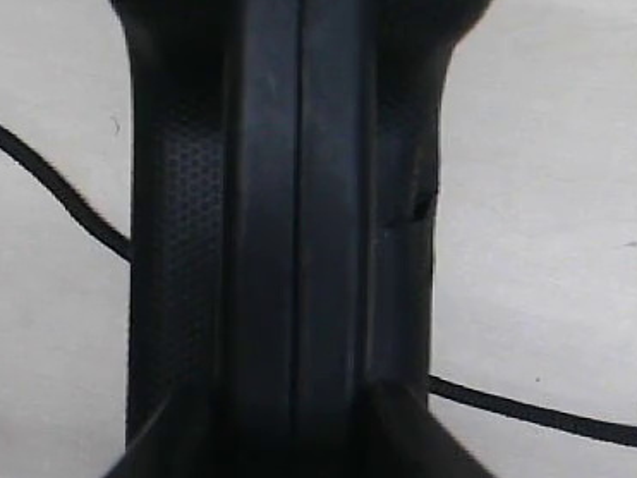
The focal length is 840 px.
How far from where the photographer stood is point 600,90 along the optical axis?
34.1 centimetres

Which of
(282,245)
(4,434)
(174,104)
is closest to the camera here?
(282,245)

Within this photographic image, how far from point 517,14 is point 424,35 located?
23.1 cm

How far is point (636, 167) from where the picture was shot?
34.0cm

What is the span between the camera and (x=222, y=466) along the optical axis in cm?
8.9

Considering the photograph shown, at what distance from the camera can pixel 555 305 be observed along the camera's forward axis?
0.337 meters

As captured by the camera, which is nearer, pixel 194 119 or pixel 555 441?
pixel 194 119

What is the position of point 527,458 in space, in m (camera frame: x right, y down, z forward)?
(0.080, 0.085, 0.334)

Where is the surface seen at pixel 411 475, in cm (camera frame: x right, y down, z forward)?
(0.9, 2.4, 8.7)

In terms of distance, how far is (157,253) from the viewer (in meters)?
0.142

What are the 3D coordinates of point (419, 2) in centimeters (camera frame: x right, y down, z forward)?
(1.4, -3.4, 12.2)

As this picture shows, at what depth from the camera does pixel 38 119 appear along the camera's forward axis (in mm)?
335

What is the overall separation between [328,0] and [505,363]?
0.246 metres

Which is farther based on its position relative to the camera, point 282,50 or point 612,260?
point 612,260

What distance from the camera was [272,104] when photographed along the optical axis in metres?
0.112

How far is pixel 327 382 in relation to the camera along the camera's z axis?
0.353 feet

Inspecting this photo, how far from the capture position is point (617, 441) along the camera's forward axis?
33.5 cm

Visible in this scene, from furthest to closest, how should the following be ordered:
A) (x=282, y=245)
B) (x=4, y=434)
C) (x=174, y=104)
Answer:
(x=4, y=434) → (x=174, y=104) → (x=282, y=245)

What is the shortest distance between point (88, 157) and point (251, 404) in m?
0.248

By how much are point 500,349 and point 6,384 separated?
196 millimetres

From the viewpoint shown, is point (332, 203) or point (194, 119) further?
point (194, 119)

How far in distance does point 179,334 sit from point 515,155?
0.228 metres

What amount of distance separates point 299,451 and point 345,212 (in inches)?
1.22
